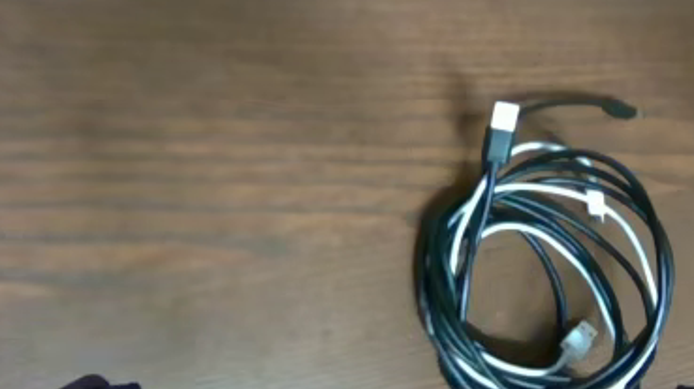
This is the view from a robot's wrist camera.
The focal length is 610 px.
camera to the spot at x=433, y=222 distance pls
around 32.5 centimetres
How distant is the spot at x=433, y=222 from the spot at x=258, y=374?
around 11.7 centimetres
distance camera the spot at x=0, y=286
around 27.8 centimetres
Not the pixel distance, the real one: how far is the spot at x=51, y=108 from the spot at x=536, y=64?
around 26.8 centimetres
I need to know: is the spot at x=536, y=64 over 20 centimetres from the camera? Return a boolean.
true
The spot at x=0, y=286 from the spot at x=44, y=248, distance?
around 2.3 centimetres
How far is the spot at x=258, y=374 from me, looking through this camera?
around 30.1 centimetres
